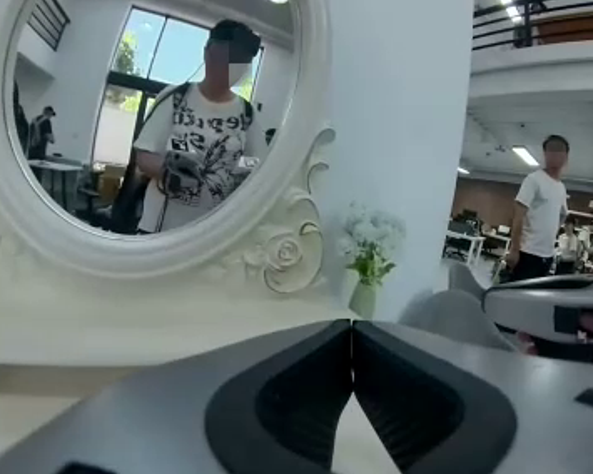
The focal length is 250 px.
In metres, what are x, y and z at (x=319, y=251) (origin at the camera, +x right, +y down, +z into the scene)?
(0.041, 0.026, 0.452)

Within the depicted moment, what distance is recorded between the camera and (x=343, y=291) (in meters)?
0.518

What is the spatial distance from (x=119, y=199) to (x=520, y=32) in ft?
10.719

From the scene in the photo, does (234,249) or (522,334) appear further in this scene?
(234,249)

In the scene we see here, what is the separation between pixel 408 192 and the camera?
0.580m

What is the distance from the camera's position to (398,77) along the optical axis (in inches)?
18.02

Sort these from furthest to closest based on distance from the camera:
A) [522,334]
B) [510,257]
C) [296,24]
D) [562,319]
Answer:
[510,257] > [296,24] > [522,334] > [562,319]

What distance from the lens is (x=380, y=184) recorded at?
1.701 ft

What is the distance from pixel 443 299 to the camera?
2.445ft

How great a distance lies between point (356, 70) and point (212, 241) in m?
0.391

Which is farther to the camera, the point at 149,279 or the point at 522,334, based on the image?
the point at 149,279

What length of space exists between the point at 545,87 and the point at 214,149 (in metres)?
2.596

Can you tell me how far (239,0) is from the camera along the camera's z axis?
0.283 metres

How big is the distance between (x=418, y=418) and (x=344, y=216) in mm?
428

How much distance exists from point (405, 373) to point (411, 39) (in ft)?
2.196

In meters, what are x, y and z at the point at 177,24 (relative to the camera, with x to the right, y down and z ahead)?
(-0.180, -0.282, 0.272)

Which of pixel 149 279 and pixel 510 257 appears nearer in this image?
pixel 149 279

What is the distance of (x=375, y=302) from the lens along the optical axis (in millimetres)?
483

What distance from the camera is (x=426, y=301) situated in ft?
2.540

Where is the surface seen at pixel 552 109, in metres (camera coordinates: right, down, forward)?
(2.459, -1.202, 1.471)

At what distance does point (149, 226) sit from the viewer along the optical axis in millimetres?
337

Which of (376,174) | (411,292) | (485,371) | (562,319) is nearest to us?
(485,371)

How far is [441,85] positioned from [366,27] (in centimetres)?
31.7
